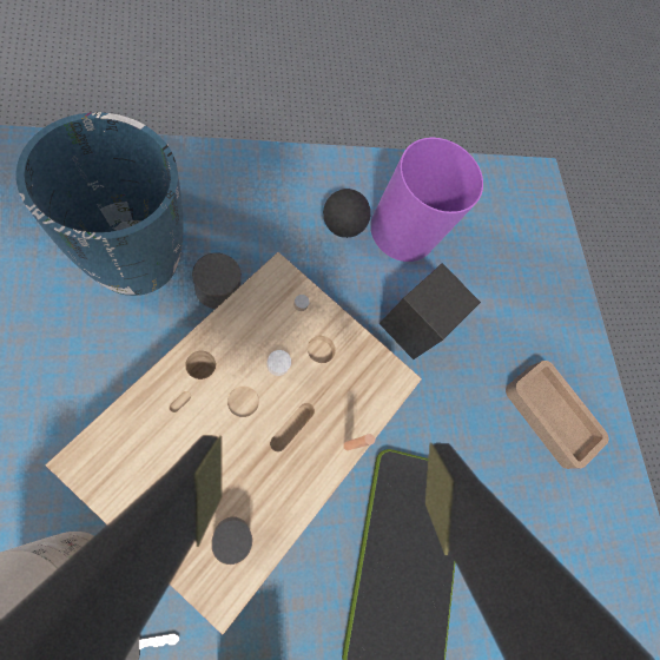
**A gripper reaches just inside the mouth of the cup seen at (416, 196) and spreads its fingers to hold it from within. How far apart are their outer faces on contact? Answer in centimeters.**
6.8 cm.

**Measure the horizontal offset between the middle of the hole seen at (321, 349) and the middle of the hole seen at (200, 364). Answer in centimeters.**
8.0 cm.

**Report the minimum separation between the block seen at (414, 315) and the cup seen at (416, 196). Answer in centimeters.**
3.0 cm.

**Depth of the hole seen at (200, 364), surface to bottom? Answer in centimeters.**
3.4 cm.

